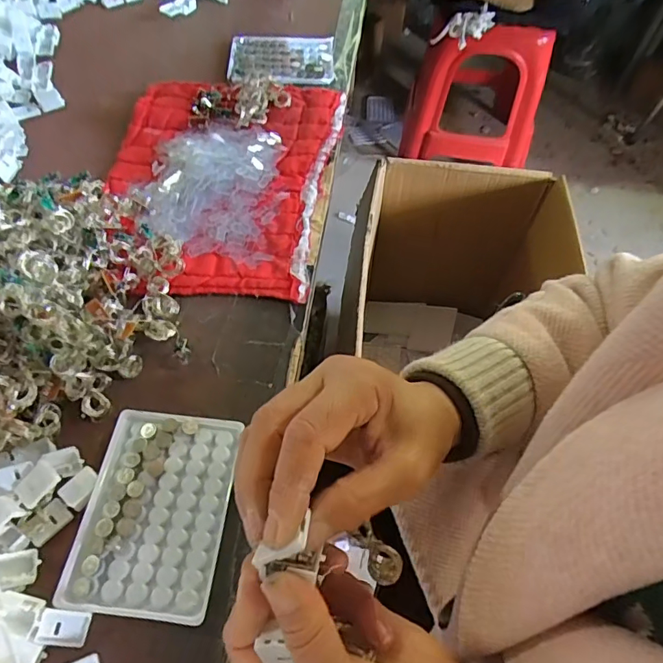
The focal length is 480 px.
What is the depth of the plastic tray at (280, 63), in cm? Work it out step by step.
Edges: (228, 60), (333, 61)
Physical span: about 13.3 cm
Span in pixels = sqrt((333 - 228)^2 + (61 - 60)^2) = 105 px
Depth = focal length * physical span / span in pixels = 480 * 13.3 / 105 = 60.8 cm
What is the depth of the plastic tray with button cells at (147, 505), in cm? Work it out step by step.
Edges: (170, 414), (128, 618)
Physical span: about 14.2 cm
Span in pixels = sqrt((170 - 128)^2 + (618 - 414)^2) = 208 px
Depth = focal length * physical span / span in pixels = 480 * 14.2 / 208 = 32.8 cm
